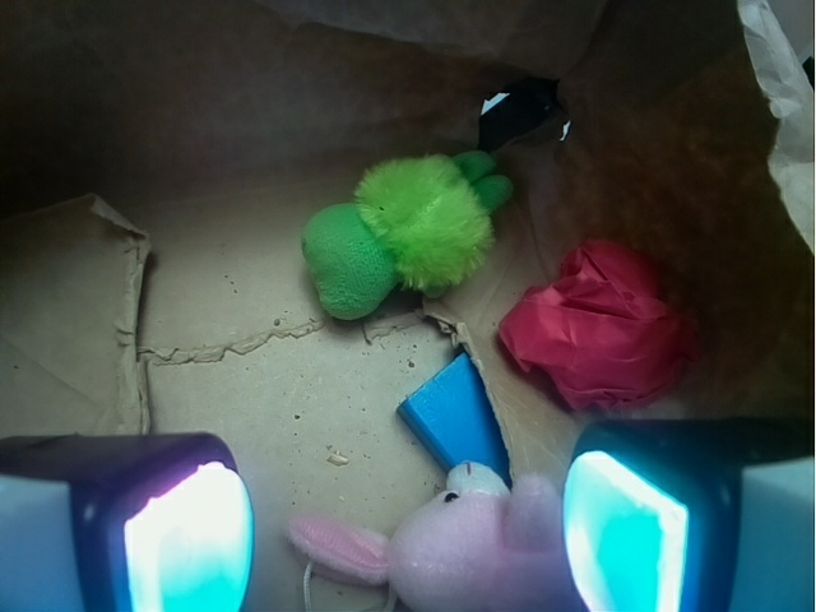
Let's figure out how wide the red wrinkly cloth ball @ <613, 347> is. Tell me briefly.
To fit around the red wrinkly cloth ball @ <613, 347>, the fingers should spread 4.3 centimetres.
